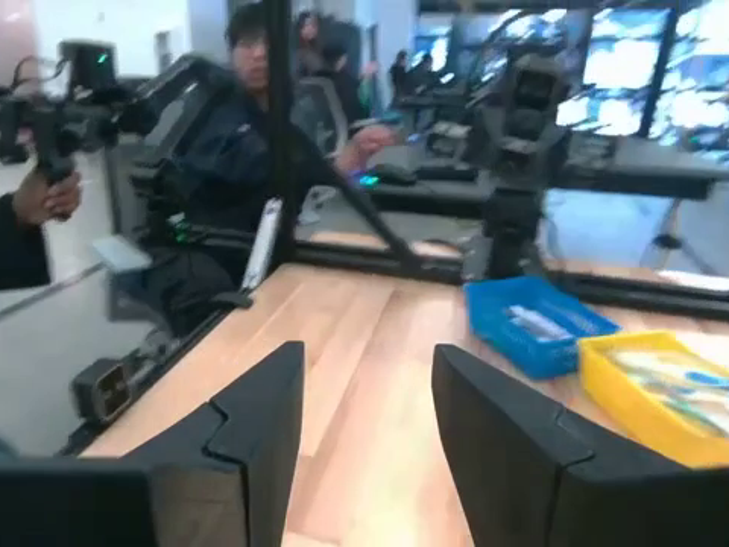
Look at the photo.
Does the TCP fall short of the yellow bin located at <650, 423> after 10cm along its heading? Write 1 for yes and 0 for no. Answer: 1
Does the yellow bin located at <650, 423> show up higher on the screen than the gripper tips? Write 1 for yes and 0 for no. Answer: 0
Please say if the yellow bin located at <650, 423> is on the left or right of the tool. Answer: right
